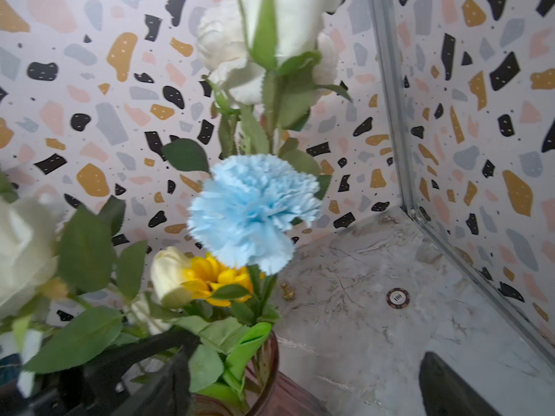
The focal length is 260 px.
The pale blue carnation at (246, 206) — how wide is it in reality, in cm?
The pale blue carnation at (246, 206): about 5.3cm.

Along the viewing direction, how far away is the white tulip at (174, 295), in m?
About 0.195m from the camera.

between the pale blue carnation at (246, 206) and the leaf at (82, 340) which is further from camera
My answer is the leaf.

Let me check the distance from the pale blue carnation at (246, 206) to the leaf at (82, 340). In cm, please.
I'd say 14.5cm.

